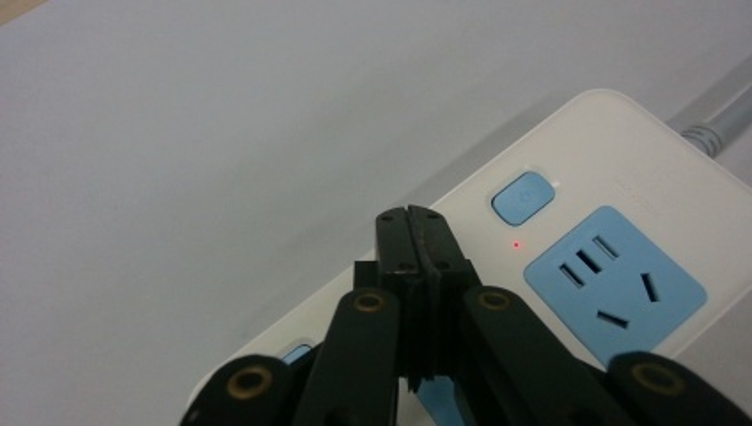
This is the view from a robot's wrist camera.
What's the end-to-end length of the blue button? 0.019 m.
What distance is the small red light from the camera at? 0.112 m.
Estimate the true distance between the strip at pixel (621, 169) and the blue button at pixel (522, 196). 0.032 m.
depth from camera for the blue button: 0.117 m.
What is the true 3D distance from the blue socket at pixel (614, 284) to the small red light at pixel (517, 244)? 0.028 m.
